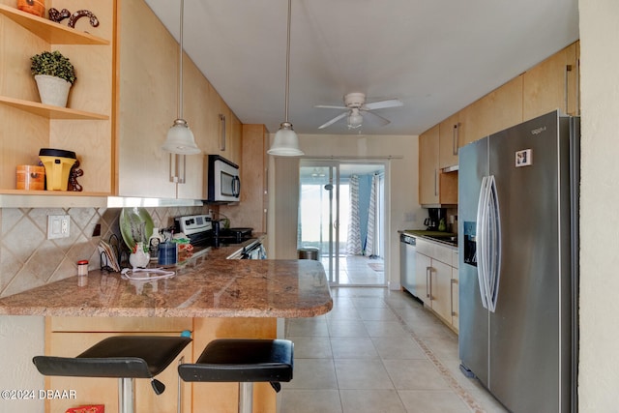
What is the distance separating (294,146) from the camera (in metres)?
1.72

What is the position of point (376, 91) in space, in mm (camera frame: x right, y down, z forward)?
(624, -1069, 2797)

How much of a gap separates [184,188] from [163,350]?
51.2 inches

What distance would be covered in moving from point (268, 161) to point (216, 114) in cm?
159

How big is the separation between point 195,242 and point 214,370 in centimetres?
205

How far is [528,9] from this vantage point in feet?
5.31

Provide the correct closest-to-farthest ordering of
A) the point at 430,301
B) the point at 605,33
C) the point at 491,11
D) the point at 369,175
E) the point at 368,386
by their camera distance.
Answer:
the point at 605,33 → the point at 491,11 → the point at 368,386 → the point at 430,301 → the point at 369,175

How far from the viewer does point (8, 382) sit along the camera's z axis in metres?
1.14

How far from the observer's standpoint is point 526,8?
63.4 inches

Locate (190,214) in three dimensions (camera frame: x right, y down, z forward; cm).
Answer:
(-119, 8, 299)

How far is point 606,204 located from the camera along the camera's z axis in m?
1.05

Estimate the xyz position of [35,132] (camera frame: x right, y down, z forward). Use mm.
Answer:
(-1112, -302, 1221)

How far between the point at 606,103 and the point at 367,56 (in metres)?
1.46

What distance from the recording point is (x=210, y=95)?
2.63m

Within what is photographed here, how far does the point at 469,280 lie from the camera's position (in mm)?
2182

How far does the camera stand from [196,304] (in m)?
1.03

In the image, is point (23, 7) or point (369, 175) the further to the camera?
point (369, 175)

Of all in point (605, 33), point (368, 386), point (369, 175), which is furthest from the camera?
point (369, 175)

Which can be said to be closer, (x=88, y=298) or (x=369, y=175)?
(x=88, y=298)

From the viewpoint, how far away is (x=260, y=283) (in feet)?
4.30

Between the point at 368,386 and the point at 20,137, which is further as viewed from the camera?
the point at 368,386

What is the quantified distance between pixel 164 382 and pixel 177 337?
0.33m

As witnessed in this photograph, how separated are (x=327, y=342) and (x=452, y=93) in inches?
102
